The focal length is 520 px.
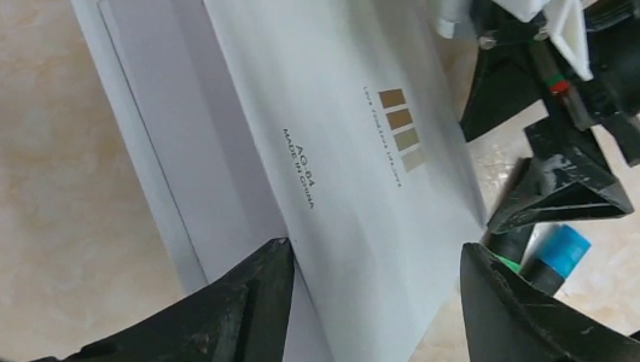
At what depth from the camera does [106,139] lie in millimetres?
332

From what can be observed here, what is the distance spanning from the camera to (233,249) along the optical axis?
0.164 metres

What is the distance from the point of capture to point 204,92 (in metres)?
0.157

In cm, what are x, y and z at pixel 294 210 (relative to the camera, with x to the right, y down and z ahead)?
(-0.7, 0.9, 15.6)

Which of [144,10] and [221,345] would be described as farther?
[144,10]

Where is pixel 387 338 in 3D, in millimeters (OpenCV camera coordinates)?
(24, 56, 183)

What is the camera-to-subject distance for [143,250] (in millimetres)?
336

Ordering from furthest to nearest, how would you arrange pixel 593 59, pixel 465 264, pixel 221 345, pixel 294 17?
pixel 593 59 > pixel 294 17 > pixel 465 264 > pixel 221 345

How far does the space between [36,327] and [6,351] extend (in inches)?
0.86

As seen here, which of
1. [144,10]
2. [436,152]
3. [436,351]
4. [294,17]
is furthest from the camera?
[436,351]

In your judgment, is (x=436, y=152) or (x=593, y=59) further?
(x=436, y=152)

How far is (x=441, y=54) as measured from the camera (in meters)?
0.353

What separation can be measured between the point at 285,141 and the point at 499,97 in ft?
0.612

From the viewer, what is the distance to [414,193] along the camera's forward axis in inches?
9.35

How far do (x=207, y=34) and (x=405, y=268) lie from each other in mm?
118

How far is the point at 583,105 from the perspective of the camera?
0.678 ft

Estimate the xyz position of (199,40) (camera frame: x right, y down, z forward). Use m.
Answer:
(-0.034, -0.040, 0.154)

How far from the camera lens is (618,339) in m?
0.077

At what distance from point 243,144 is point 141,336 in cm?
7.8

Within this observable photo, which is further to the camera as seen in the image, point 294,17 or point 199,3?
point 294,17

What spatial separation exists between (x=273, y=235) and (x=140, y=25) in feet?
0.247

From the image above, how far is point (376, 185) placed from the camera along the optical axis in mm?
206

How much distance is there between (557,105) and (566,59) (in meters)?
0.019
